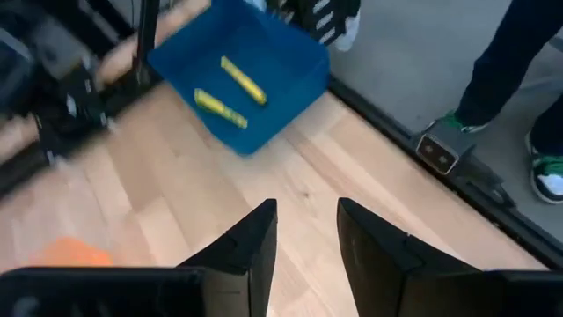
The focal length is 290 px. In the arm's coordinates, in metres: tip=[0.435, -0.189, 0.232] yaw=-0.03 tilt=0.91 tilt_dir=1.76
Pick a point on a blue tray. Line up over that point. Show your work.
Blue tray: pixel (242, 71)
Spot straight below the gripper: (353, 284)
Gap right in the image ≈ -0.142 m
Gap up in the image ≈ 0.335 m
Image right, in the arm's axes = (cos(yaw), sin(yaw)) = (cos(-0.03), sin(-0.03)) = (1.000, -0.030)
Image up, in the arm's axes = (-sin(yaw), cos(yaw)) = (0.030, 1.000)
Move = gap right × image right + gap up × image up = -0.142 × (1.000, -0.030) + 0.335 × (0.030, 1.000) = (-0.132, 0.339) m
Target = tip + move = (0.435, -0.189) + (-0.132, 0.339) = (0.303, 0.150) m
Length of the move = √((-0.132)² + 0.339²) = 0.364 m
Lined up before moving (within 0.02 m)? 0.364 ≥ 0.02, so no
